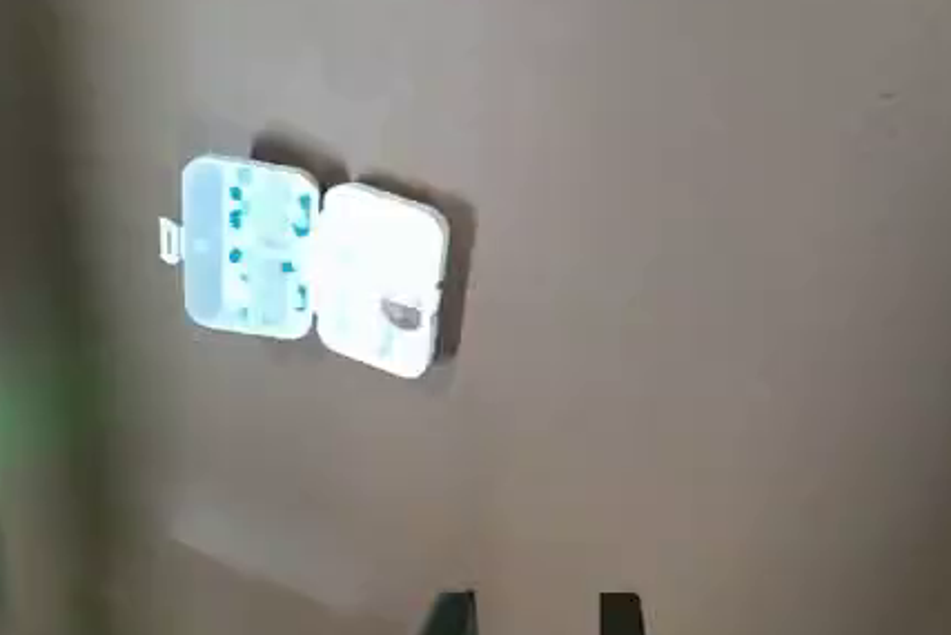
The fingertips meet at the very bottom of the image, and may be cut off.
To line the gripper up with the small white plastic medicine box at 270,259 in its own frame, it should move 18 cm to the left and 5 cm up.
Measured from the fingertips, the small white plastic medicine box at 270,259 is 42 cm away.
